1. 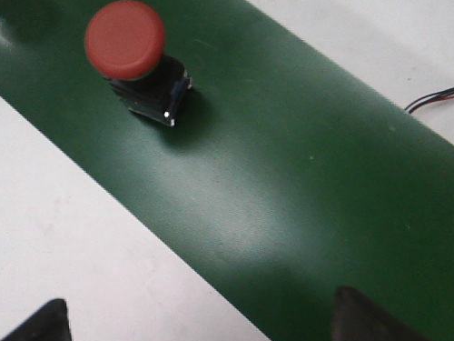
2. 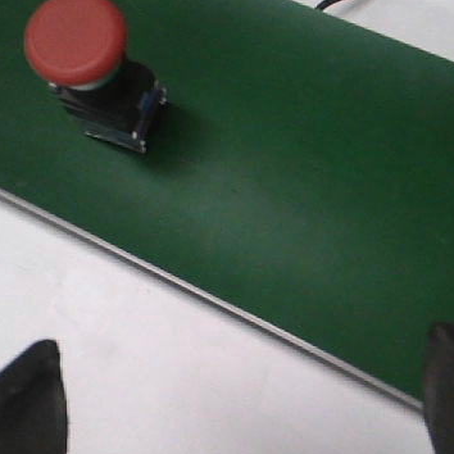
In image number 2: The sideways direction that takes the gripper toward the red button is left.
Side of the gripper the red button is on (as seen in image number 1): left
